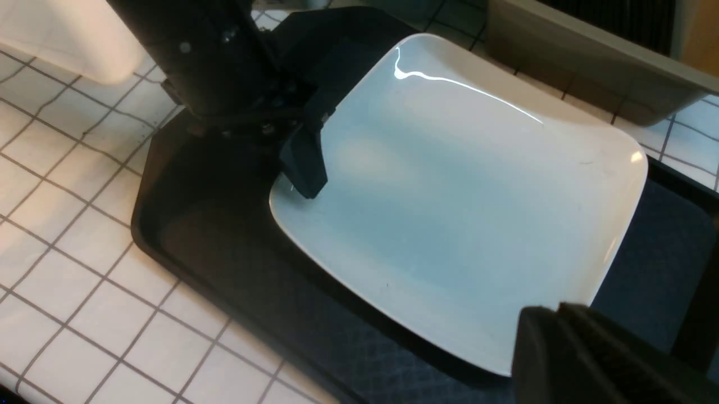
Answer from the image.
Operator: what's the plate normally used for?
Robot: It's normally used for serving food.
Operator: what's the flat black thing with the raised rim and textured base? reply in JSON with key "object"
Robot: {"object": "tray"}
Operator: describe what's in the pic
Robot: A black robot arm's gripper is at the edge of a glossy white plate on a black tray, with containers nearby on a white surface with a dark grid pattern.
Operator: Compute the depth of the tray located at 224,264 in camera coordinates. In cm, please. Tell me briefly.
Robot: From the lens, the tray located at 224,264 is about 38.0 centimeters away.
